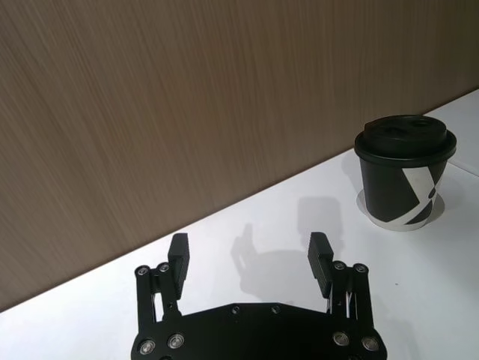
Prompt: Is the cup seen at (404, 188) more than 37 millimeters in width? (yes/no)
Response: Yes

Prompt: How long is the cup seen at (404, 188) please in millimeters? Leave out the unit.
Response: 123

